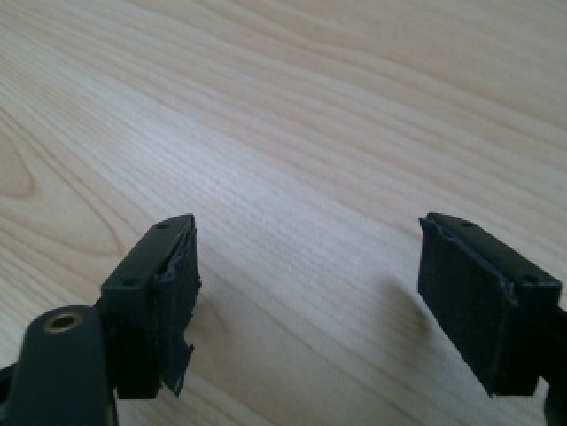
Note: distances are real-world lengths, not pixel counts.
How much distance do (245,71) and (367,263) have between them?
0.096 meters

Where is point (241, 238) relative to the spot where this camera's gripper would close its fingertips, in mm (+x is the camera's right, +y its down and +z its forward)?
(-20, 2, 9)

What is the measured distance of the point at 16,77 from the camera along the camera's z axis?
0.156 metres

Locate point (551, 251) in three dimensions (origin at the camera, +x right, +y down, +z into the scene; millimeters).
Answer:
(86, 12, 124)

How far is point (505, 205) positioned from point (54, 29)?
20.2 cm

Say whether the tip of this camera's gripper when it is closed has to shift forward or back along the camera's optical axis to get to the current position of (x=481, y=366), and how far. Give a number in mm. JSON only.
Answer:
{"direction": "back", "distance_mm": 41}

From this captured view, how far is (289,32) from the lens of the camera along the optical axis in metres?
0.176

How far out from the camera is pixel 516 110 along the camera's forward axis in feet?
0.510

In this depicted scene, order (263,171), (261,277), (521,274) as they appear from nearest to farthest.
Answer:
(521,274) < (261,277) < (263,171)

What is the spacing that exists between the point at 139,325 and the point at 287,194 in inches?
3.02

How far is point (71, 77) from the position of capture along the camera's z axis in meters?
0.156

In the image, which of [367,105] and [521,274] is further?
[367,105]

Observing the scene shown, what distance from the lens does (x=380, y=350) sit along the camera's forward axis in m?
0.106

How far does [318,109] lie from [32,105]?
0.367 feet

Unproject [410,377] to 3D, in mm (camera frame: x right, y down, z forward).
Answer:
(34, 44, 103)

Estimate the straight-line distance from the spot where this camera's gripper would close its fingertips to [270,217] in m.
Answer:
0.018

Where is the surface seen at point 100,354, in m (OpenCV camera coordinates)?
(-0.026, 0.020, 0.053)

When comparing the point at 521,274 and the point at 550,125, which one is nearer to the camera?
the point at 521,274

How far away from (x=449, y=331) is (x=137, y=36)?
170mm

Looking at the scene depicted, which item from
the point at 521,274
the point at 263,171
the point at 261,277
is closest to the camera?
the point at 521,274

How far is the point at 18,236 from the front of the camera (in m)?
0.119

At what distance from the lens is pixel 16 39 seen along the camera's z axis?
0.168 metres

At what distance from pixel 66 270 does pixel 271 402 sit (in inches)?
2.82

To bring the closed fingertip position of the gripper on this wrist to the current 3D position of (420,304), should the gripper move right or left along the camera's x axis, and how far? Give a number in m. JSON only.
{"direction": "right", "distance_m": 0.033}

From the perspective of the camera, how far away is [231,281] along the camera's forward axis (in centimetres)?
11.4

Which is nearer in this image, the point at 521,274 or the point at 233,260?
the point at 521,274

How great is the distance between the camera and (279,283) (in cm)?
11.5
